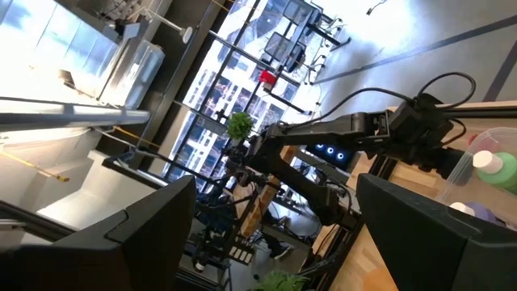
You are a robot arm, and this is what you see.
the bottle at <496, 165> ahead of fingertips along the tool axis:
23.2cm
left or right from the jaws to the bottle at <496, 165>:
Right
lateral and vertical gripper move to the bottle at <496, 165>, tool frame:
32.1cm to the right / 9.9cm down
